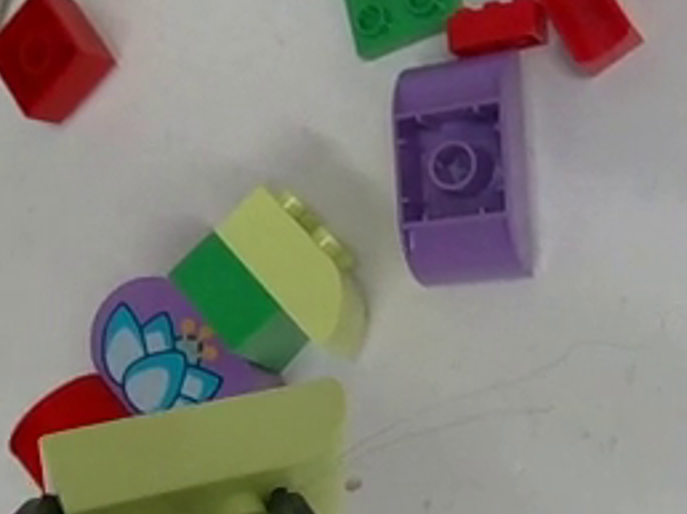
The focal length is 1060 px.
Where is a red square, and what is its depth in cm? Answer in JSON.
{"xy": [51, 57], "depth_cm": 35.4}
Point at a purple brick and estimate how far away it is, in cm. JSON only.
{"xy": [464, 217], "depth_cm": 28.1}
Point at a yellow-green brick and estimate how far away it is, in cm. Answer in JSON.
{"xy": [163, 494], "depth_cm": 14.6}
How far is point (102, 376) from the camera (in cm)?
32.7
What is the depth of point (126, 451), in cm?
15.0
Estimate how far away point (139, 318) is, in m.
0.324
